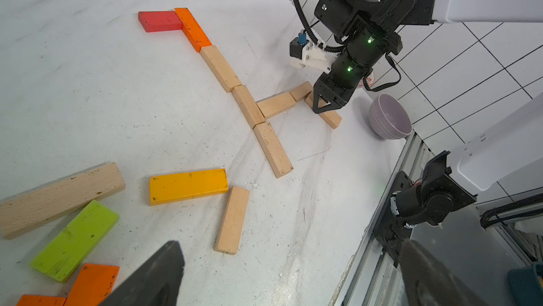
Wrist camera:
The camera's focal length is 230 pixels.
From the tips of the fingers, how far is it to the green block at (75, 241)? 23.4 centimetres
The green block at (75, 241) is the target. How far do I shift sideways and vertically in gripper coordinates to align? 19.4 centimetres left, 10.1 centimetres down
